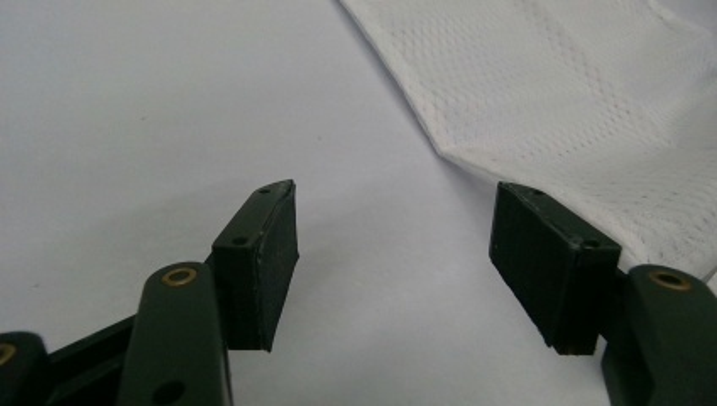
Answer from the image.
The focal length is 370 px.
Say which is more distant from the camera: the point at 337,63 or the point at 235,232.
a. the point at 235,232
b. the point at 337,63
b
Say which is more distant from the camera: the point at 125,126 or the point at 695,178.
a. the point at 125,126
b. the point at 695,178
b
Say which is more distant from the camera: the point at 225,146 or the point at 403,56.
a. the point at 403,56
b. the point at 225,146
a
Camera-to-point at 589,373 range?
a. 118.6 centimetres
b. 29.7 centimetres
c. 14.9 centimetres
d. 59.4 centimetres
c
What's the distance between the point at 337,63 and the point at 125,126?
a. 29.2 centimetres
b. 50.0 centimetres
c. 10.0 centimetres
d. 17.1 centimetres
c
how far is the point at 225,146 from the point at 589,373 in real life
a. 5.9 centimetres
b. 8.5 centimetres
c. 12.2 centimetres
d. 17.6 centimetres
d
